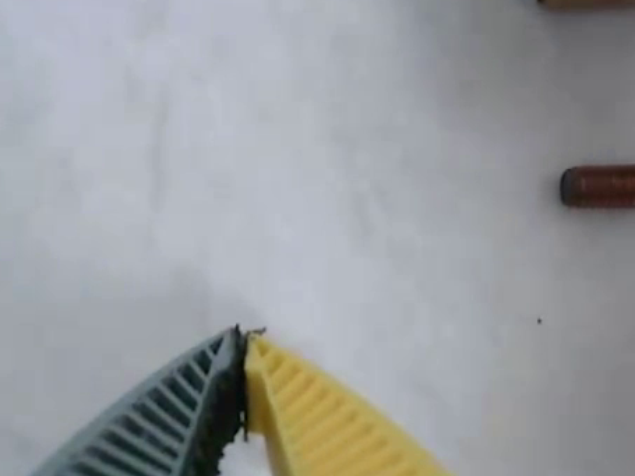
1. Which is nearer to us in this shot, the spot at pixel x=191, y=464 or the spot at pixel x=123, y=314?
the spot at pixel x=191, y=464
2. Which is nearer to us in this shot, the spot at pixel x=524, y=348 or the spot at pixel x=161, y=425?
the spot at pixel x=161, y=425
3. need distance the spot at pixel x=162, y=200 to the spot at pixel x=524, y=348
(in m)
roughly 0.088 m
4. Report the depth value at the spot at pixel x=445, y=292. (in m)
roughly 0.142 m
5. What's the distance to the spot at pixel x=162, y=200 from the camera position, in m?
roughly 0.148 m
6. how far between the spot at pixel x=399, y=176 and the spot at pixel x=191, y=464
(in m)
roughly 0.080 m
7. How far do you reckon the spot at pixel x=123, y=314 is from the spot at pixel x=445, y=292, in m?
roughly 0.074 m
